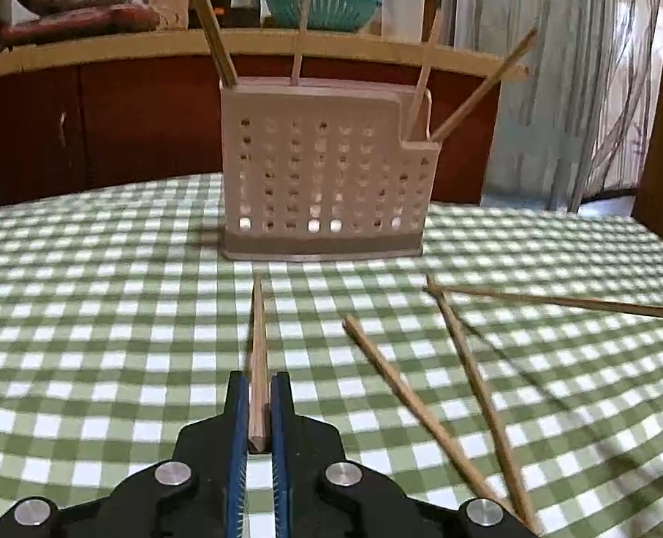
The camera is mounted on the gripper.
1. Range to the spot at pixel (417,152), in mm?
About 363 mm.
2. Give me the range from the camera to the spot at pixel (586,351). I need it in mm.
That's 314 mm.
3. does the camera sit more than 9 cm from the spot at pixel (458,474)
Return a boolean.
True
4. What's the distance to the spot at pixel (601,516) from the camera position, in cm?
It's about 18.6 cm away.
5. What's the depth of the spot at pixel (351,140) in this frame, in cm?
It's 34.1 cm away.
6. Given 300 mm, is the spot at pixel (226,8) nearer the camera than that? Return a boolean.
False
